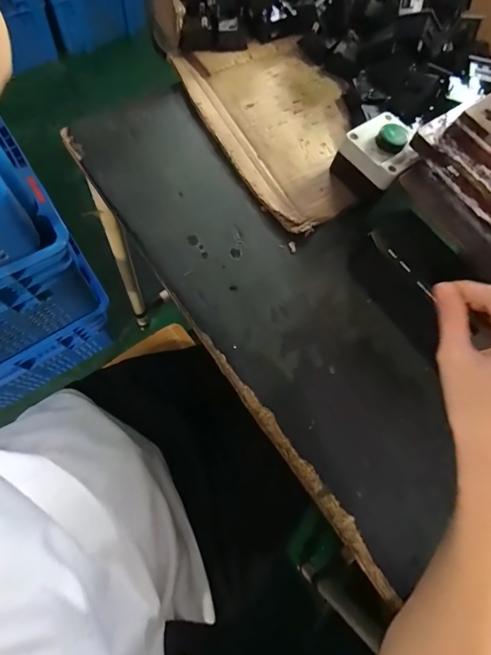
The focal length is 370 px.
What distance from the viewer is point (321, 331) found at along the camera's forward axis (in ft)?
1.166

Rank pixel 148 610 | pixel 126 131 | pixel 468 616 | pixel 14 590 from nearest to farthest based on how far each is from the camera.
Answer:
pixel 14 590, pixel 468 616, pixel 148 610, pixel 126 131

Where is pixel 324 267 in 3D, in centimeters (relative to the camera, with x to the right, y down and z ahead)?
(7.8, -6.3, 37.3)

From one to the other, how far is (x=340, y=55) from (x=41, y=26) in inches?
45.41

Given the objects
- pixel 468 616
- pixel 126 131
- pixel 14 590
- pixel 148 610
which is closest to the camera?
pixel 14 590

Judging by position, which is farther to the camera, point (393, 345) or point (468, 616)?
point (393, 345)

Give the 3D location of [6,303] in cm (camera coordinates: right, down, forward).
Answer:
(-35.4, -3.9, 52.6)

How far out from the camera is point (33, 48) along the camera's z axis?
3.471 ft

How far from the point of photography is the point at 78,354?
919mm

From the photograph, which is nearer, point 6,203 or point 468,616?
point 468,616

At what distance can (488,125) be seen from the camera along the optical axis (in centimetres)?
30.3

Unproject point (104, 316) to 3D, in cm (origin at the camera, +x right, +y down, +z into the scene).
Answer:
(-31.5, -3.0, 81.1)

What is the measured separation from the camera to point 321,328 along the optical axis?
356mm

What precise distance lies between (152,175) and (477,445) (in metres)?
0.360

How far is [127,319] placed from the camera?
40.32 inches

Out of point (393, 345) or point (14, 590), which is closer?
point (14, 590)

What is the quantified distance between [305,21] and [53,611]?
603mm

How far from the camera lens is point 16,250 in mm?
454

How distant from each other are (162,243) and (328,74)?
32.1 centimetres

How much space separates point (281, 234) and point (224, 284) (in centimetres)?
8.3

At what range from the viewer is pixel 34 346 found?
2.319ft

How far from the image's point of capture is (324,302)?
14.24 inches

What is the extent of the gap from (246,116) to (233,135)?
0.110ft
